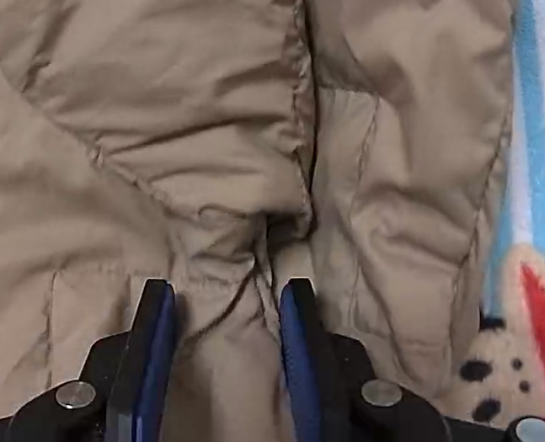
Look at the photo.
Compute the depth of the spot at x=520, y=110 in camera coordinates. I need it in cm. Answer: 17 cm.
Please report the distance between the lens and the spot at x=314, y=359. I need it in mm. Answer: 92 mm.
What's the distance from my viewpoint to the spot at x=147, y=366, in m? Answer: 0.09 m.
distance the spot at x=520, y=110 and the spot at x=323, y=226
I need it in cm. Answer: 10 cm.
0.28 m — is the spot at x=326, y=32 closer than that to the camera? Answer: Yes.
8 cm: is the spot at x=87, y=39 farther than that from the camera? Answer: Yes.
